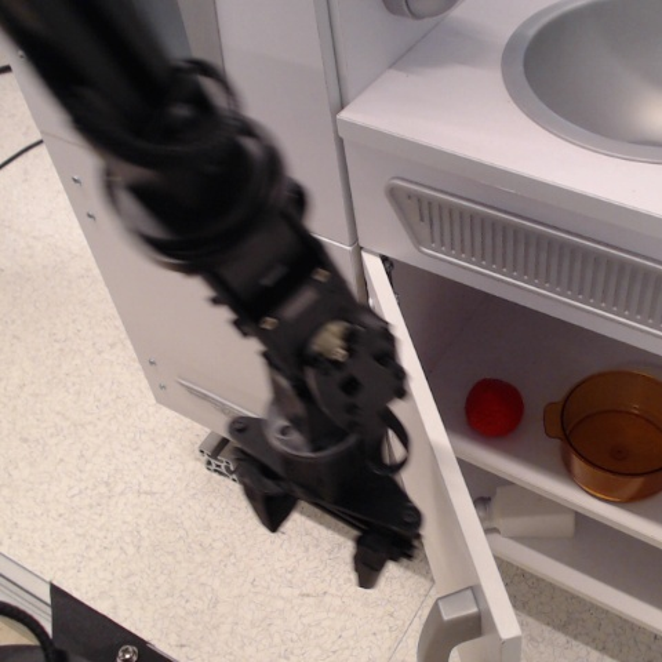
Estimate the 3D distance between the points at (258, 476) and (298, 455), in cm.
7.3
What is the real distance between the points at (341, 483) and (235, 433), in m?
0.060
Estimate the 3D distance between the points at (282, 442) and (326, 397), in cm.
4.7
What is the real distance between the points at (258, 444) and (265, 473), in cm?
1.9
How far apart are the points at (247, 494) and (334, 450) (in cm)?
9.4
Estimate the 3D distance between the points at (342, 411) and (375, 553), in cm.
9.0
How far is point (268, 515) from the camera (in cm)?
41.3
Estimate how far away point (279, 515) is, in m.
0.426
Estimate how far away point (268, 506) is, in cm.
40.9
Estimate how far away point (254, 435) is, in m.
0.387
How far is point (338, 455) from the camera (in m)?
0.335
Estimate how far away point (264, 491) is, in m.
0.397
